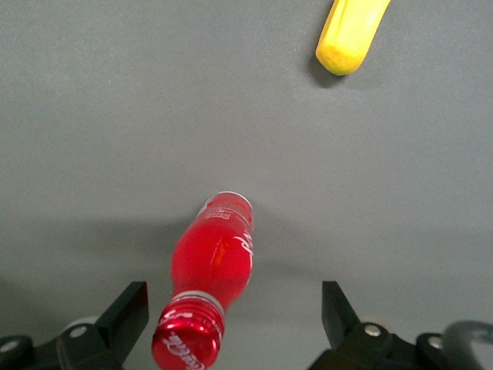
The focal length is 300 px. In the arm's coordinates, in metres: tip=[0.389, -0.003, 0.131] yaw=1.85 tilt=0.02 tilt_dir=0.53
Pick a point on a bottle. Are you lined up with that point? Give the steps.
Bottle: at (209, 285)
Where the gripper would land: (231, 287)
Gap right in the picture ≈ -0.008 m
Gap up in the picture ≈ 0.012 m
Picture right, in the arm's axes = (cos(yaw), sin(yaw)) = (cos(1.85), sin(1.85)) = (-0.276, 0.961)
Picture up, in the arm's axes = (-sin(yaw), cos(yaw)) = (-0.961, -0.276)
Move = gap right × picture right + gap up × picture up = -0.008 × (-0.276, 0.961) + 0.012 × (-0.961, -0.276) = (-0.009, -0.011) m
Goal = tip + move = (0.389, -0.003) + (-0.009, -0.011) = (0.380, -0.014) m
Length of the move = √((-0.009)² + (-0.011)²) = 0.014 m
Lined up (within 0.02 m)? 0.014 < 0.02, so yes
